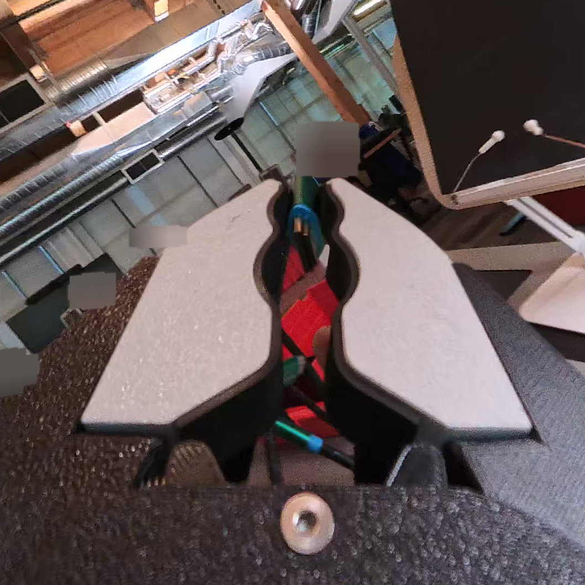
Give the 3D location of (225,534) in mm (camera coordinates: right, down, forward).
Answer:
(-7, 25, 54)

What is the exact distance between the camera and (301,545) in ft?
0.183

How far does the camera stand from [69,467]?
64 millimetres

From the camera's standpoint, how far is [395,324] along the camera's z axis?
82mm

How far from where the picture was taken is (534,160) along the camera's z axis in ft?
1.234

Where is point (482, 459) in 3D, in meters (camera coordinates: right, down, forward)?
(0.026, 0.022, 0.064)

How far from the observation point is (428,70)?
466mm

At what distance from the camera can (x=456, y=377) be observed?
0.241ft

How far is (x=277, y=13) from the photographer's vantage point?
173.66 inches

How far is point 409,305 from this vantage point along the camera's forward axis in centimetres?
8.5

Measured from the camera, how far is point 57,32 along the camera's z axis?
393.8 centimetres
